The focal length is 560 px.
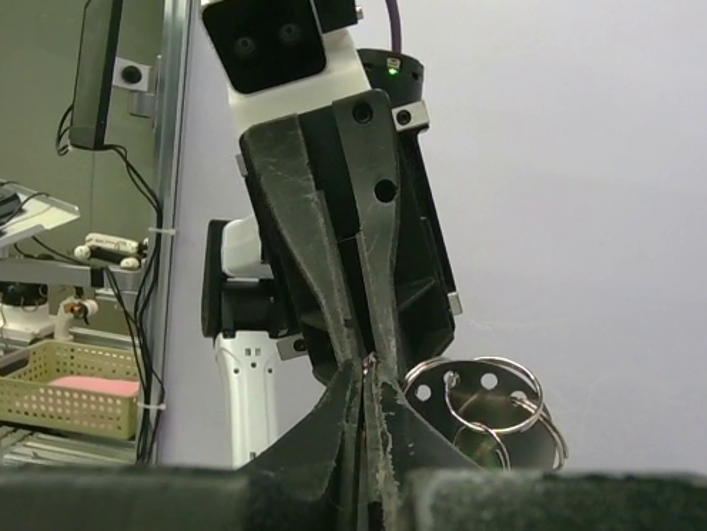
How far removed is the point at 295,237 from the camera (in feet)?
0.646

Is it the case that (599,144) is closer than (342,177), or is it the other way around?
(342,177)

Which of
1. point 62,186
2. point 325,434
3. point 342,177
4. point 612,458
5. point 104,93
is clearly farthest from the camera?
point 62,186

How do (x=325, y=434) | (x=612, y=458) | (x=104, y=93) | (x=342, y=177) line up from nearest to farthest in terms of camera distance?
(x=325, y=434) → (x=342, y=177) → (x=104, y=93) → (x=612, y=458)

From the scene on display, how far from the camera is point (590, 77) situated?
713mm

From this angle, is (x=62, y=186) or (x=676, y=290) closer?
(x=676, y=290)

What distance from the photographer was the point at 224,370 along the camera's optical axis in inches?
21.98

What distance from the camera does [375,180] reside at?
7.92 inches

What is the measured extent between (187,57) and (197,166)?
5.58 inches

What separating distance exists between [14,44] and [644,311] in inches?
104.66

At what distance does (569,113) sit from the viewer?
0.721 m

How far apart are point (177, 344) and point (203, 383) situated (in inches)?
2.69

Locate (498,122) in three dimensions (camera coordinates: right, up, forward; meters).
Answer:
(0.189, 0.186, 0.734)

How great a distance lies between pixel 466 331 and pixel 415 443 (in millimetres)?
701

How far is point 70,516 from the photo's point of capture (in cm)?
3.2

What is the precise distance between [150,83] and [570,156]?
56.7 cm

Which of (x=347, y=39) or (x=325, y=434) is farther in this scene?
(x=347, y=39)

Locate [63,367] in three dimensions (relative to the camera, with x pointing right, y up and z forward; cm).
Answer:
(-59.4, -20.9, 114.1)

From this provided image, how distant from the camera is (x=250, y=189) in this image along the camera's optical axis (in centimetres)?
22.8

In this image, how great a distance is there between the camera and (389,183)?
0.202 m

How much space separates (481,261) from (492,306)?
63mm

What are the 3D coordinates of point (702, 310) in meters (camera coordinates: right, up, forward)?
(0.466, -0.060, 0.725)

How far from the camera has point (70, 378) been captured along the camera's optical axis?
3.495ft
